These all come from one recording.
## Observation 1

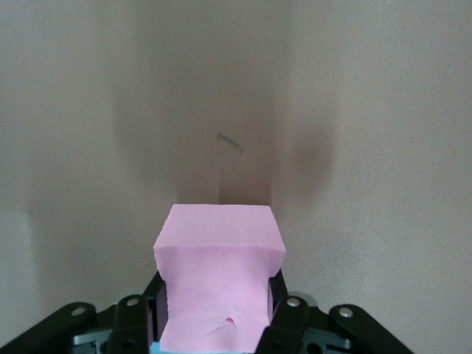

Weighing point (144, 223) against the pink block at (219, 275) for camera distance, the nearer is the pink block at (219, 275).
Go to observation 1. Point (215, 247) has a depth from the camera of 133 millimeters.
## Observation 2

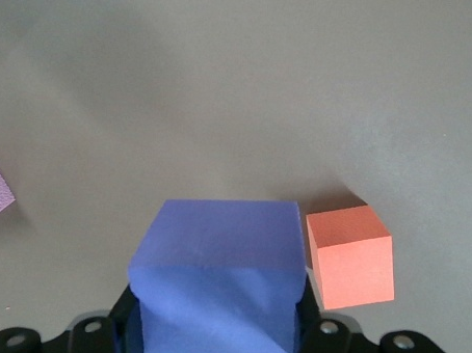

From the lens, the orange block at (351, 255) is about 326 millimeters away.
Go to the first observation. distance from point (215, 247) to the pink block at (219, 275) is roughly 15 millimeters
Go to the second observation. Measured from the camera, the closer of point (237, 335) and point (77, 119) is point (237, 335).
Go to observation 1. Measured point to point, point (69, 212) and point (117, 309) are 151 millimeters apart.
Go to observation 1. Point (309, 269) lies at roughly 197 millimeters from the camera.
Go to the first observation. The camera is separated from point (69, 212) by 230 millimeters.
